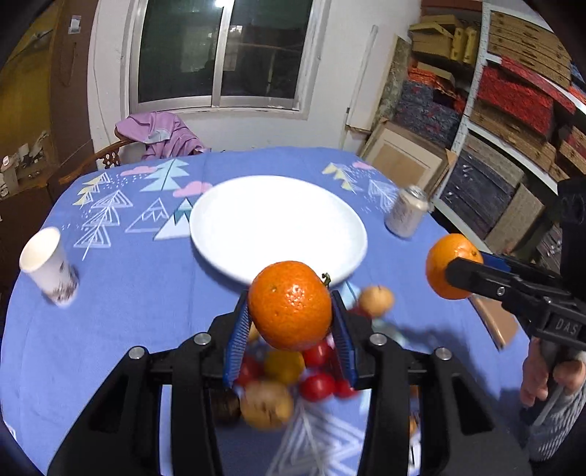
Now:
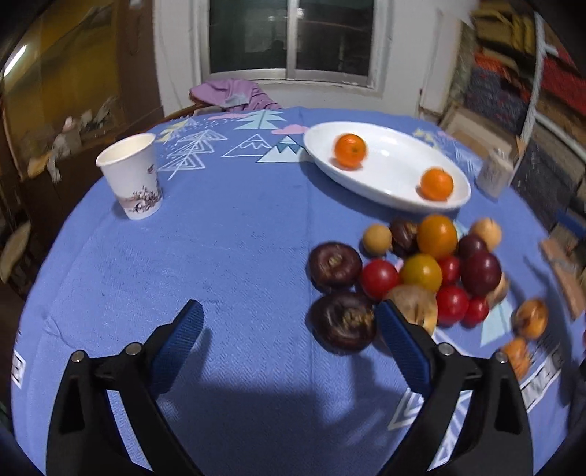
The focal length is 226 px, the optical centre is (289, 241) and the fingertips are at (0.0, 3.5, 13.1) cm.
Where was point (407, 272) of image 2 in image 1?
[267, 368]
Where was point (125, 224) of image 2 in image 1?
[54, 310]
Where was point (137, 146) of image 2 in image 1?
[46, 253]
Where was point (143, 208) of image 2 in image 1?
[64, 298]
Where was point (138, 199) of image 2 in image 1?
[58, 292]
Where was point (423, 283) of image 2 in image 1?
[281, 377]
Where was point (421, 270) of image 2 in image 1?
[279, 367]
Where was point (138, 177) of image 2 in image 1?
[54, 276]
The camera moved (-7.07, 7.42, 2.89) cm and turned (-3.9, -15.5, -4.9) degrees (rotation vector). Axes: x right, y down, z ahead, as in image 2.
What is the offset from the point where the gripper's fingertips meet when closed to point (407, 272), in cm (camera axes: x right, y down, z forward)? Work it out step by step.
Match in image 1: (267, 368)
Lens distortion: too large to triangulate
Depth by eye ≈ 15.4 cm
Right of the camera ≈ 8.9 cm
Down from the camera ≈ 2.4 cm
From the fingertips = (right, down, depth) - fingertips = (8.9, 2.4, 15.4) - (0.0, 3.5, 13.1) = (8.9, -1.1, 2.3) cm
Is that point where the fingertips would close? no
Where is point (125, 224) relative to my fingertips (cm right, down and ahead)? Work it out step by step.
Match in image 1: (54, 310)
Lens distortion: too large to triangulate
Depth by eye ≈ 21.5 cm
Right of the camera ≈ -19.4 cm
Down from the camera ≈ -2.0 cm
From the fingertips = (right, down, depth) - fingertips = (-19.4, -2.0, 21.5) - (0.0, 3.5, 13.1) = (-19.4, -5.5, 8.4) cm
Is that point where the fingertips would close? no
